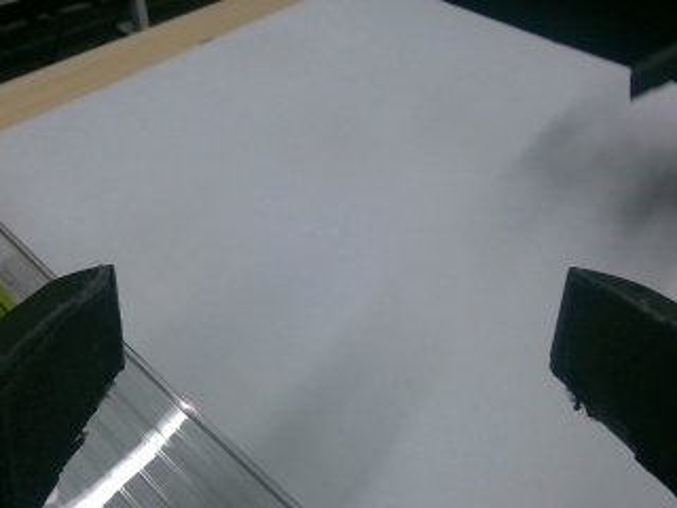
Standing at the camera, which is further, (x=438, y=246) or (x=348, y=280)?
(x=438, y=246)

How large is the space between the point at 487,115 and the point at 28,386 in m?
0.416

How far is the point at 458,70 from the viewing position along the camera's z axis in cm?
45.6

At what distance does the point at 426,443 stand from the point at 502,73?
38.0 cm

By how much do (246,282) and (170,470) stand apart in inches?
4.16

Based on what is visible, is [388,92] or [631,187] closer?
[631,187]

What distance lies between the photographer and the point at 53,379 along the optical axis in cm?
6.2

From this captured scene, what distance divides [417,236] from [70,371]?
0.257 meters

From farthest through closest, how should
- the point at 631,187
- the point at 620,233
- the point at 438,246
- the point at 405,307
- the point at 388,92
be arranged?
the point at 388,92 → the point at 631,187 → the point at 620,233 → the point at 438,246 → the point at 405,307

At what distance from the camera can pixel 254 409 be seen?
0.708ft

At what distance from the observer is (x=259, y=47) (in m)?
0.436

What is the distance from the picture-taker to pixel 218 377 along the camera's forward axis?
22.3cm

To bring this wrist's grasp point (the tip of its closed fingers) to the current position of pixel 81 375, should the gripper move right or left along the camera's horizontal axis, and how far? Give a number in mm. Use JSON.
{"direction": "left", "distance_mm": 40}

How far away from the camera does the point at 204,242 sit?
0.275 m

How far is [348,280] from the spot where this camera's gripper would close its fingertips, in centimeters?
15.9

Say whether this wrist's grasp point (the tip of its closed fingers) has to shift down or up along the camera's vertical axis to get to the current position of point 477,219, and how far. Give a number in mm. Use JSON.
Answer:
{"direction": "up", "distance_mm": 32}

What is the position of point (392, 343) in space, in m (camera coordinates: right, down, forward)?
(0.028, 0.048, 0.251)

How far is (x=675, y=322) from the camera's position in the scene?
0.233 ft

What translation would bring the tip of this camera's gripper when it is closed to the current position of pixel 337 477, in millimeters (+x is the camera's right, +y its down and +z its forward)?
(0, 91, 89)

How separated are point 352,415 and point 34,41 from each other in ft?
6.802

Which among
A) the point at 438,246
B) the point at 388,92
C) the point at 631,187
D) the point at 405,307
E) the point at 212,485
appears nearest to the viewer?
the point at 212,485

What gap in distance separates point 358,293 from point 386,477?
0.099m

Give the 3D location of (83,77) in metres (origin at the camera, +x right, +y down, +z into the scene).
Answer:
(-0.239, -0.166, 0.409)

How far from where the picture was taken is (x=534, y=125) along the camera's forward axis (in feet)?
1.348

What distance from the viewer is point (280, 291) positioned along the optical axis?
10.29 inches

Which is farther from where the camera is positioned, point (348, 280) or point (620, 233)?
point (620, 233)

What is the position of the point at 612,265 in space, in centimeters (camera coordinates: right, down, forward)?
(17.7, 0.8, 31.5)
